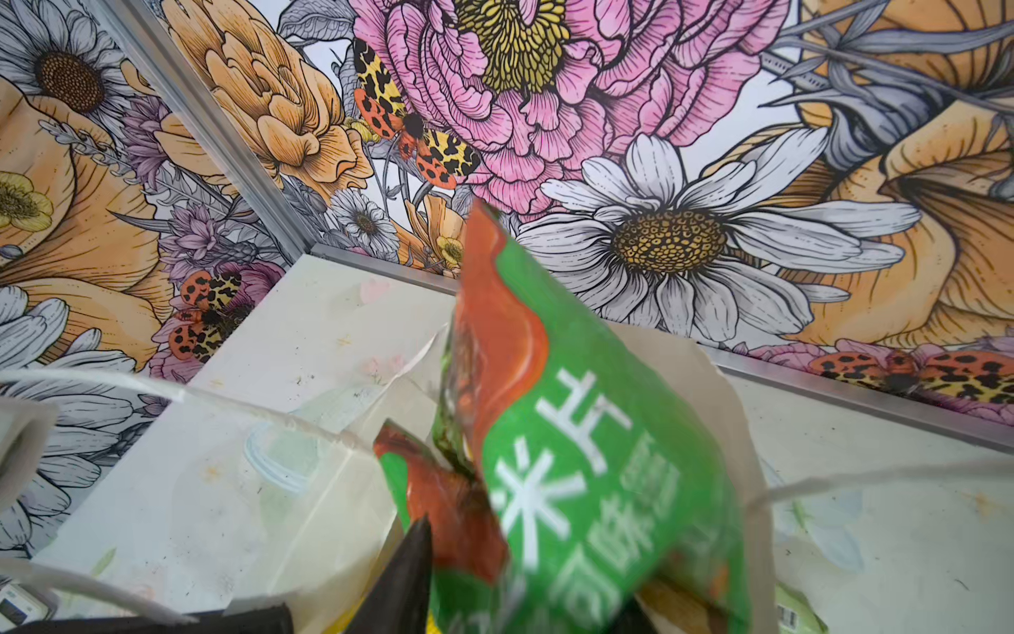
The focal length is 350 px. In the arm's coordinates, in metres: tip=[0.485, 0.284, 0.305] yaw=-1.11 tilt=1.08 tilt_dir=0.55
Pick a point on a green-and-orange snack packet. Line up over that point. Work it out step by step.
Green-and-orange snack packet: at (551, 401)
Spot straight below the gripper: (546, 583)
Offset right in the image: about 0.018 m
Offset up in the image: about 0.017 m
Image right, in the arm's axes = (cos(yaw), sin(yaw)) = (cos(-1.11), sin(-1.11)) = (0.445, -0.896)
Image up, in the arm's axes = (-sin(yaw), cos(yaw)) = (0.896, 0.445)
Move = offset right * image right + offset up * image up = 0.018 * (0.445, -0.896) + 0.017 * (0.896, 0.445) = (0.023, -0.009) m
New position = tip + move = (0.485, 0.284) + (0.023, -0.009) = (0.508, 0.275) m
Distance to move = sqrt(0.023^2 + (-0.009)^2) = 0.025 m
Lined up to begin with (within 0.02 m)? 0.025 >= 0.02, so no
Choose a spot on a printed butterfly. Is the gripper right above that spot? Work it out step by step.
Printed butterfly: at (445, 157)
Spot straight below the gripper: (546, 583)
Offset right in the image: about -0.071 m
Offset up in the image: about 0.371 m
Image right, in the arm's axes = (cos(yaw), sin(yaw)) = (cos(-1.11), sin(-1.11)) = (0.445, -0.896)
Image up, in the arm's axes = (-sin(yaw), cos(yaw)) = (0.896, 0.445)
Move = offset right * image right + offset up * image up = -0.071 * (0.445, -0.896) + 0.371 * (0.896, 0.445) = (0.301, 0.229) m
New position = tip + move = (0.485, 0.284) + (0.301, 0.229) = (0.786, 0.513) m
Distance to move = sqrt(0.301^2 + 0.229^2) = 0.378 m
Lined up (within 0.02 m)? 0.378 >= 0.02, so no
